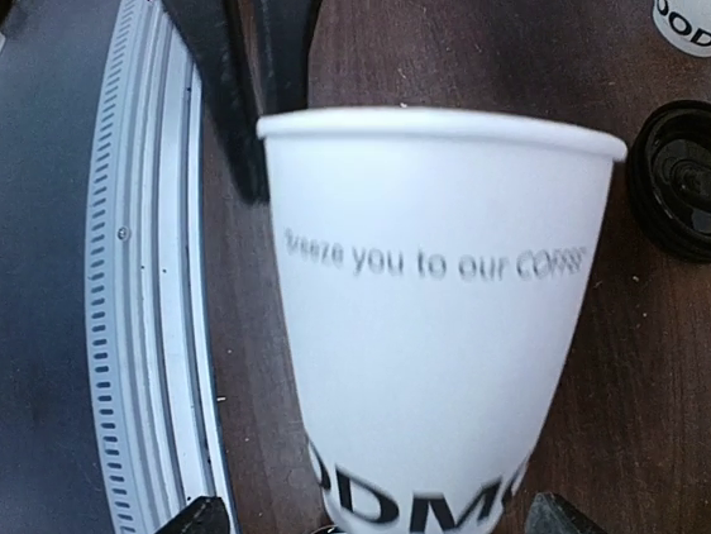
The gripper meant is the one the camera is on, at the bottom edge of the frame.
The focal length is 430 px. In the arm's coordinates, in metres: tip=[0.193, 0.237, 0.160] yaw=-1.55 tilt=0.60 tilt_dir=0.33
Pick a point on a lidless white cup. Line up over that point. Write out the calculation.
Lidless white cup: pixel (435, 230)
Going straight down, the gripper lands at: (380, 521)
Error right in the image ≈ 0.017 m
Error up in the image ≈ 0.059 m
Image right, in the arm's axes = (cos(yaw), sin(yaw)) = (cos(-1.55), sin(-1.55)) = (0.021, -1.000)
Image up, in the arm's axes = (-sin(yaw), cos(yaw)) = (1.000, 0.021)
Move = error right × image right + error up × image up = 0.017 × (0.021, -1.000) + 0.059 × (1.000, 0.021) = (0.059, -0.016) m
New position = tip + move = (0.193, 0.237) + (0.059, -0.016) = (0.252, 0.221) m
Length of the move = √(0.059² + (-0.016)²) = 0.061 m
Lined up before moving (within 0.02 m)? 0.061 ≥ 0.02, so no
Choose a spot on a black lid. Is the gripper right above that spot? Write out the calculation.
Black lid: pixel (697, 170)
Going straight down, the gripper lands at: (380, 521)
Error right in the image ≈ 0.167 m
Error up in the image ≈ 0.137 m
Image right, in the arm's axes = (cos(yaw), sin(yaw)) = (cos(-1.55), sin(-1.55)) = (0.021, -1.000)
Image up, in the arm's axes = (-sin(yaw), cos(yaw)) = (1.000, 0.021)
Move = error right × image right + error up × image up = 0.167 × (0.021, -1.000) + 0.137 × (1.000, 0.021) = (0.141, -0.164) m
New position = tip + move = (0.193, 0.237) + (0.141, -0.164) = (0.334, 0.073) m
Length of the move = √(0.141² + (-0.164)²) = 0.216 m
Lined up (within 0.02 m)? 0.216 ≥ 0.02, so no
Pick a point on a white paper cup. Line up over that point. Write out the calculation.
White paper cup: pixel (700, 24)
Going straight down, the gripper lands at: (380, 521)
Error right in the image ≈ 0.203 m
Error up in the image ≈ 0.242 m
Image right, in the arm's axes = (cos(yaw), sin(yaw)) = (cos(-1.55), sin(-1.55)) = (0.021, -1.000)
Image up, in the arm's axes = (-sin(yaw), cos(yaw)) = (1.000, 0.021)
Move = error right × image right + error up × image up = 0.203 × (0.021, -1.000) + 0.242 × (1.000, 0.021) = (0.246, -0.198) m
New position = tip + move = (0.193, 0.237) + (0.246, -0.198) = (0.439, 0.039) m
Length of the move = √(0.246² + (-0.198)²) = 0.316 m
Lined up before moving (within 0.02 m)? 0.316 ≥ 0.02, so no
